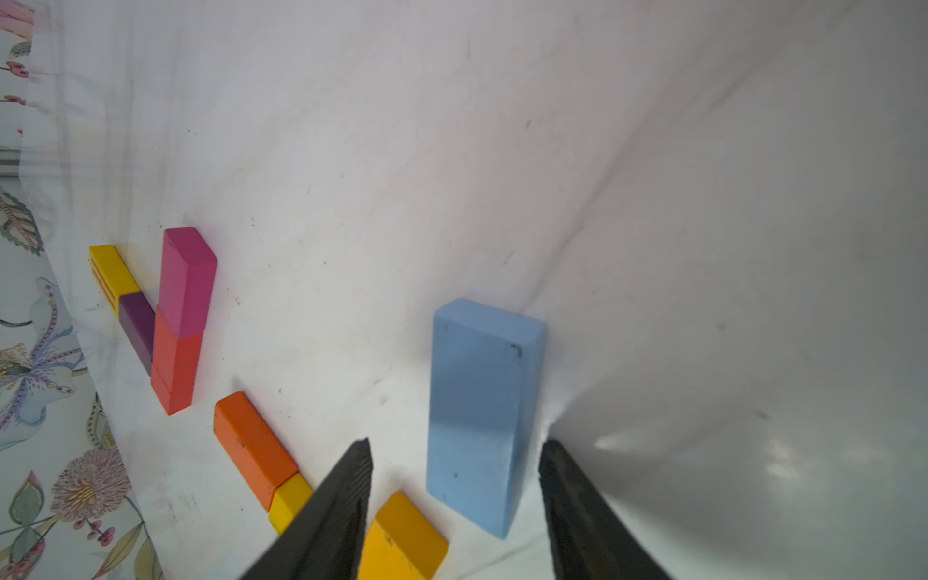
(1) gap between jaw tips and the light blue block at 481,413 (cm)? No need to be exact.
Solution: 2 cm.
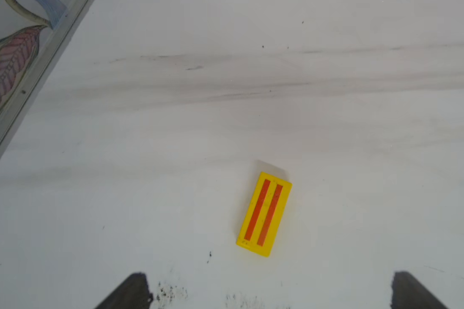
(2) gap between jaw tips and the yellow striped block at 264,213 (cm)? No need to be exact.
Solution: 14 cm.
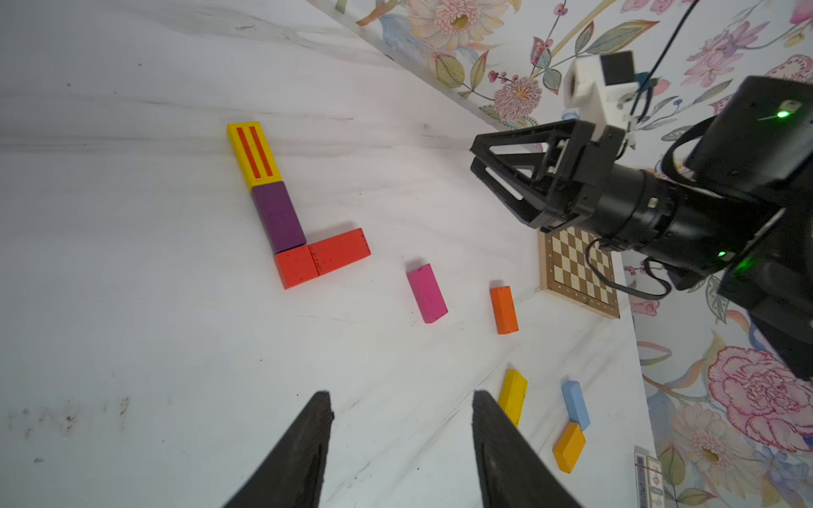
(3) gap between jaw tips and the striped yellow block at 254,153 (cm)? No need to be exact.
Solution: 25 cm.
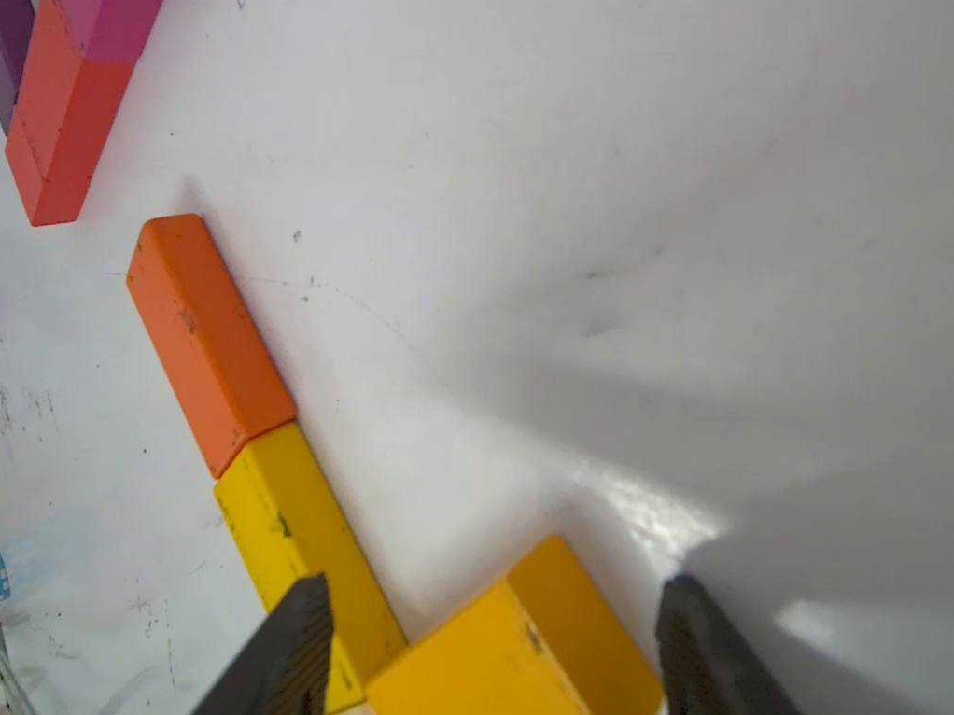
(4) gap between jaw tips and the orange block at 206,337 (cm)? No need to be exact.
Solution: 10 cm.
